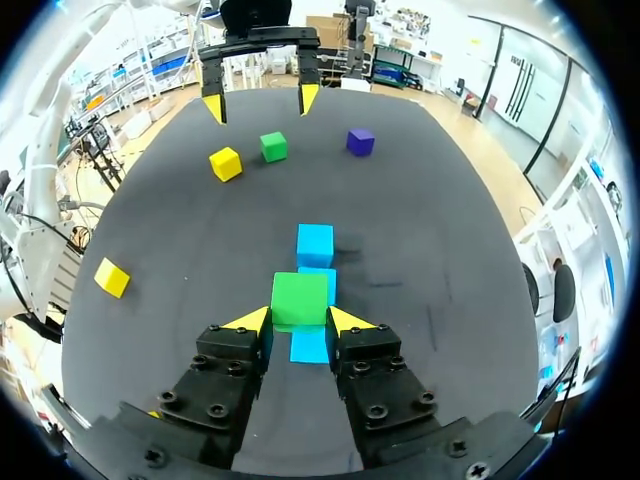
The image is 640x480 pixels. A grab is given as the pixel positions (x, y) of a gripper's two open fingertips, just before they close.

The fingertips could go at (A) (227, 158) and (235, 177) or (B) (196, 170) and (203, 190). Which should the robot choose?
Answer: A

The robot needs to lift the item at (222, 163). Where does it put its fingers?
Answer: [[209, 178], [244, 159]]

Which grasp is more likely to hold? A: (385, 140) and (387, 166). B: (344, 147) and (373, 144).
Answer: B

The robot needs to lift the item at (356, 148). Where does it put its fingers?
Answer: [[346, 134], [378, 159]]

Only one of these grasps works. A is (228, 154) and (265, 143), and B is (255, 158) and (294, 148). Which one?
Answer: B

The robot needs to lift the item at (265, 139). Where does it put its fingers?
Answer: [[256, 156], [291, 146]]

